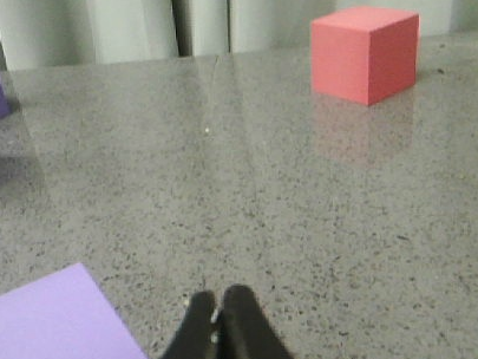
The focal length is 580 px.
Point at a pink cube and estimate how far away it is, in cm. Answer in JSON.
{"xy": [364, 46], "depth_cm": 44.3}
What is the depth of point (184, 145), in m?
0.432
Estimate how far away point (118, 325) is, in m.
0.181
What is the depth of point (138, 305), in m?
0.278
